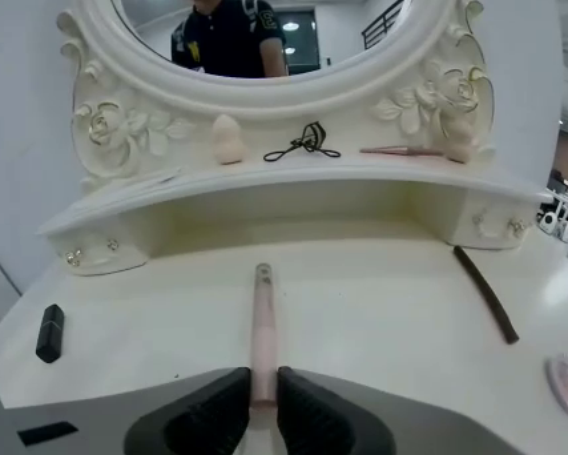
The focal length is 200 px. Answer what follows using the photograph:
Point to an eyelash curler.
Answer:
[301,143]

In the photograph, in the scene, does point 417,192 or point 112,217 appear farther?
point 417,192

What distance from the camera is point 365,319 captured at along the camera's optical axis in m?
0.144

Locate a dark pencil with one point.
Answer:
(487, 296)

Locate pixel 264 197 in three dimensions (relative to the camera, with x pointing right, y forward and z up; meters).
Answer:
(-0.028, 0.289, 0.043)

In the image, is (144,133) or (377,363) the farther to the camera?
(144,133)

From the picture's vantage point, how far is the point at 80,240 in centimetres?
18.5

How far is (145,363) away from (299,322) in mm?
128

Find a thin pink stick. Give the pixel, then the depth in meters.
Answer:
[407,149], 0.245 meters

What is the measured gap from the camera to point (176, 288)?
0.186 meters

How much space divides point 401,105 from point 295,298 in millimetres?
291

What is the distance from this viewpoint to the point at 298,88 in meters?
0.234

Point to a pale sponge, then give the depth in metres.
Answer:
(226, 137), 0.235 metres

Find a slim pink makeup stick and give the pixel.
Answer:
(261, 311)

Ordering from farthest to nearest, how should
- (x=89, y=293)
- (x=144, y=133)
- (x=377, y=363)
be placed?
(x=144, y=133) > (x=89, y=293) > (x=377, y=363)

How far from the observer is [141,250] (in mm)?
223

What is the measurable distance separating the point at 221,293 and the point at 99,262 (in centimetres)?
19.0

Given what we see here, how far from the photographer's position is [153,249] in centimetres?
24.1

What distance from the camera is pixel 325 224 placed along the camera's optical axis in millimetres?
276

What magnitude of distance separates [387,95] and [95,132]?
0.417m

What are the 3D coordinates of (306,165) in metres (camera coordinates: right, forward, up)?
(0.022, 0.192, 0.059)

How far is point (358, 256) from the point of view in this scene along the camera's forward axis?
21.5 cm
